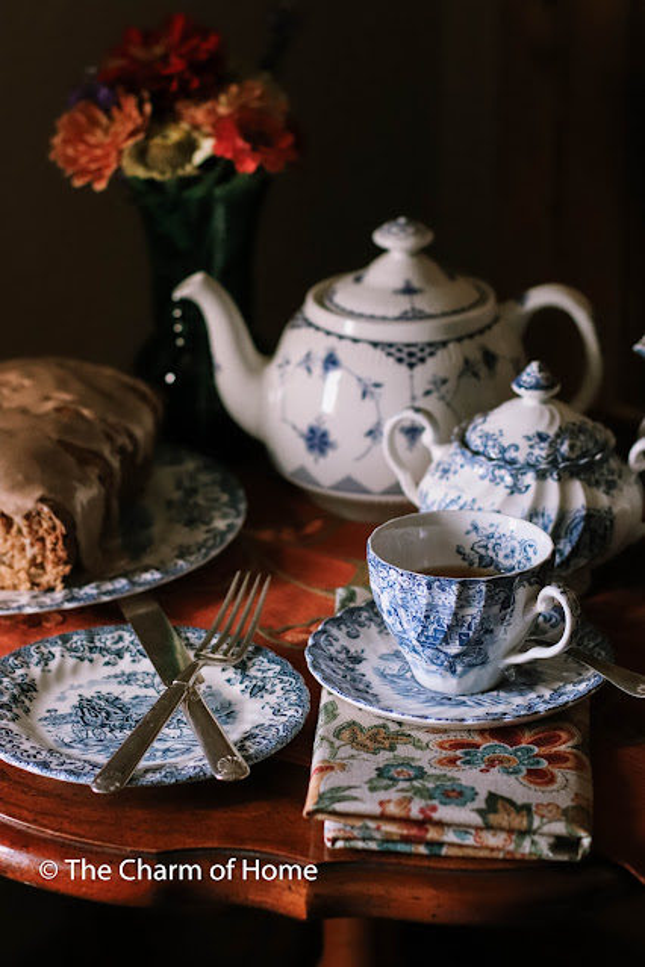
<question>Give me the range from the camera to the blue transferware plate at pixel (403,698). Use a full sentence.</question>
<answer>In this image, the depth of the blue transferware plate at pixel (403,698) is roughly 36.8 inches.</answer>
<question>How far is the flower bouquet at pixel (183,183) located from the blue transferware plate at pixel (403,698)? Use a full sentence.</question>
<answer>Measured in 3D, the distance from the flower bouquet at pixel (183,183) to the blue transferware plate at pixel (403,698) is 16.8 inches.</answer>
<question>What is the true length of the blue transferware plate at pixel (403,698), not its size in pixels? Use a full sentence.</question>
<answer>The true length of the blue transferware plate at pixel (403,698), not its pixel size, is 5.6 inches.</answer>
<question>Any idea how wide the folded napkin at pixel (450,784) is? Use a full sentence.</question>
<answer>The breadth of the folded napkin at pixel (450,784) is about 5.1 inches.</answer>
